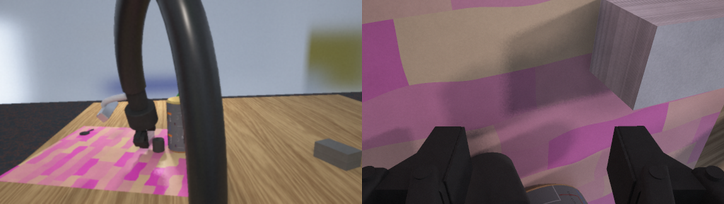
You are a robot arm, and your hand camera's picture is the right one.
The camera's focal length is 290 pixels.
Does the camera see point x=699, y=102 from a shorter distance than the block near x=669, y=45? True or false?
false
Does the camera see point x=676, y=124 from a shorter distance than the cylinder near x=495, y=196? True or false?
false
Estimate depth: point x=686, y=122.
18.0 cm
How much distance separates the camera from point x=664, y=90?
10.3 cm
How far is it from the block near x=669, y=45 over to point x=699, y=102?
10.0 cm
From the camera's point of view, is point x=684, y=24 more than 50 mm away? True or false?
true
